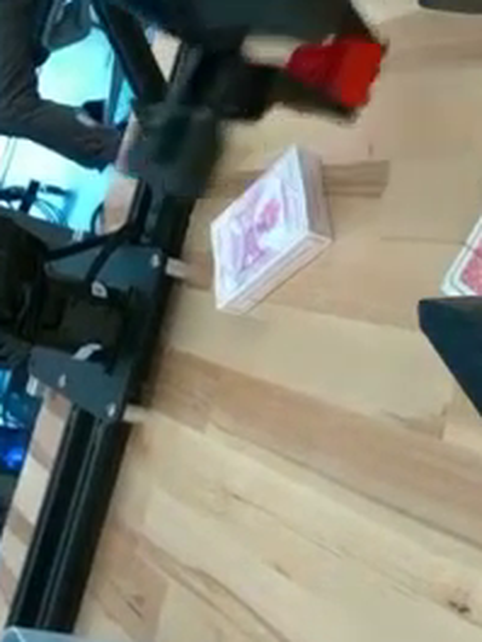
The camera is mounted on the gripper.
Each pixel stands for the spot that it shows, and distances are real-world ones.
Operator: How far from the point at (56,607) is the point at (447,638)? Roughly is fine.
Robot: roughly 35 cm
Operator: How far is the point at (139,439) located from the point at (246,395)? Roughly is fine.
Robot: roughly 13 cm
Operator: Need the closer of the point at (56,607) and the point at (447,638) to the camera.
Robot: the point at (447,638)
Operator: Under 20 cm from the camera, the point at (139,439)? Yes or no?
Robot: no
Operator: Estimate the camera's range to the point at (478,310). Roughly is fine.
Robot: roughly 9 cm
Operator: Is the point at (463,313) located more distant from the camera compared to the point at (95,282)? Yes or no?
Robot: no
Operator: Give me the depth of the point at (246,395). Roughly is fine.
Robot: roughly 48 cm
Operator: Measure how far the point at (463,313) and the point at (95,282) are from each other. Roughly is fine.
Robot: roughly 52 cm
